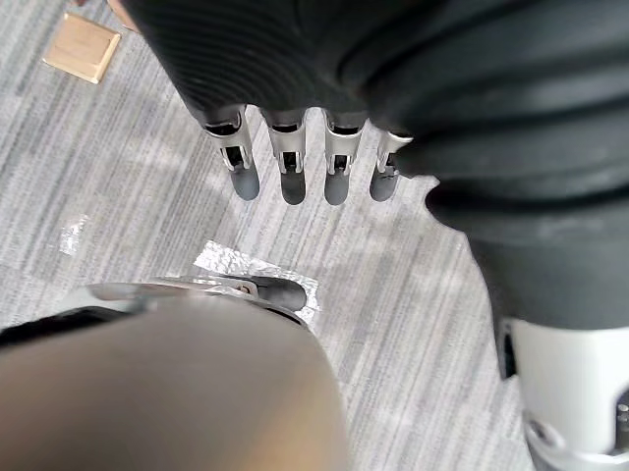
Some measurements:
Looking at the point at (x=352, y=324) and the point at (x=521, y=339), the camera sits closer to the point at (x=521, y=339).
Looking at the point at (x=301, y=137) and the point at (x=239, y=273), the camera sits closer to the point at (x=301, y=137).
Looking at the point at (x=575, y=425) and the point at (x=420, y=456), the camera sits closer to the point at (x=575, y=425).
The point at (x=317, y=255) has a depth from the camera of 59 cm.
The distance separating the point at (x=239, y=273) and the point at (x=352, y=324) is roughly 25 cm.
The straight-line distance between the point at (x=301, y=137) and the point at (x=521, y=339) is 12 cm.
